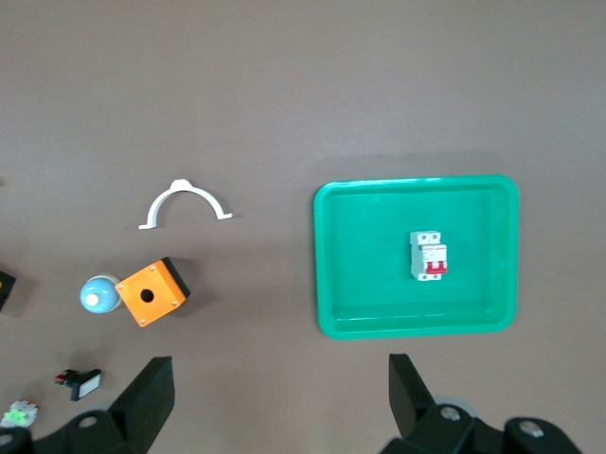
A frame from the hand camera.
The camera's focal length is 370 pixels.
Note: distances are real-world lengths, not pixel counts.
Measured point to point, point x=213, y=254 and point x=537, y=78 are 24 in apart.
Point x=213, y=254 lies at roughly 24 in from the camera.
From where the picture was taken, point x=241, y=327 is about 25 in away.
